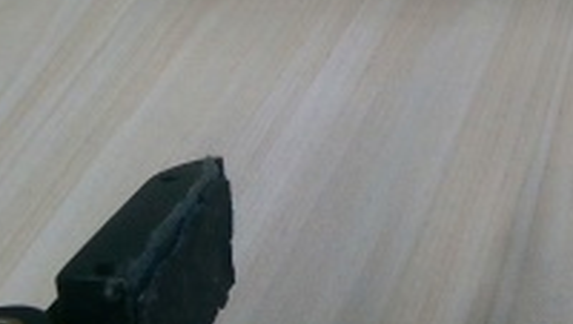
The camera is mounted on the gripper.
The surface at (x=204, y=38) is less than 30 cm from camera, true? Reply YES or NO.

YES

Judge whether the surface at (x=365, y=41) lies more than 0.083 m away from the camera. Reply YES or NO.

YES

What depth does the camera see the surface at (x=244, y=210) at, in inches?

6.1 in

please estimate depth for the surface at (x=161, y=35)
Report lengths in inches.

7.3 in

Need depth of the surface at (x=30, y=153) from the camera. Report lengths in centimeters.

17.1 cm

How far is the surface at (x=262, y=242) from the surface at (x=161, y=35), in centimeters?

7.2 cm

